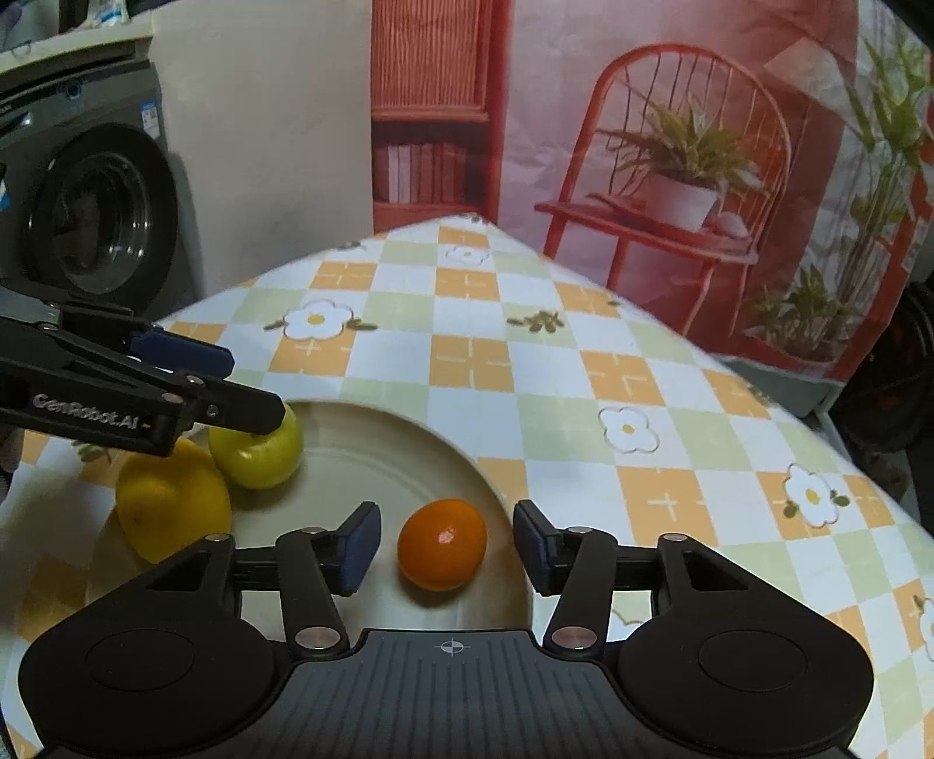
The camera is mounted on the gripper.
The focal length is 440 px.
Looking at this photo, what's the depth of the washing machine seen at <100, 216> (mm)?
Its depth is about 753 millimetres.
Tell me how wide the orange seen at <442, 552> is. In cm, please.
Maybe 3.6 centimetres.
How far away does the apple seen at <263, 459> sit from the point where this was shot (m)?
It's about 0.181 metres away.
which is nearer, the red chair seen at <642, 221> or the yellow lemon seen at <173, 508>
The yellow lemon is the nearer one.
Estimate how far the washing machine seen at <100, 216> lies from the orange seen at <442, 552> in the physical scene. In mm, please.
Just about 1179 millimetres.
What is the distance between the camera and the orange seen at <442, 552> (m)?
Somewhere near 0.161 metres.
